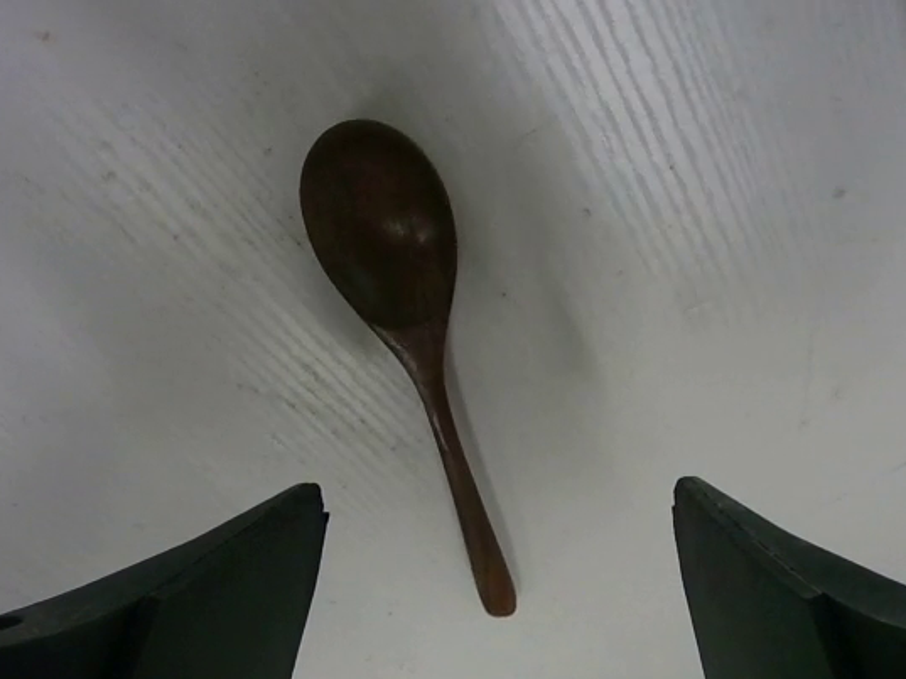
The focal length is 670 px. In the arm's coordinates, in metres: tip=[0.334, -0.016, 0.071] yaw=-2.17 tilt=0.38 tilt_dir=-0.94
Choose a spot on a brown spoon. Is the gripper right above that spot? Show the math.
Brown spoon: pixel (373, 195)
Where the gripper would land: (482, 405)
Offset right in the picture ≈ -0.021 m
Offset up in the picture ≈ 0.062 m
Picture right, in the arm's axes = (cos(yaw), sin(yaw)) = (cos(-2.17), sin(-2.17)) = (-0.564, -0.826)
Picture up, in the arm's axes = (-sin(yaw), cos(yaw)) = (0.826, -0.564)
Move = offset right × picture right + offset up × picture up = -0.021 × (-0.564, -0.826) + 0.062 × (0.826, -0.564) = (0.063, -0.018) m
Target = tip + move = (0.334, -0.016) + (0.063, -0.018) = (0.397, -0.034) m
Distance to move = √(0.063² + (-0.018)²) = 0.066 m
Lined up (within 0.02 m)? 0.066 ≥ 0.02, so no
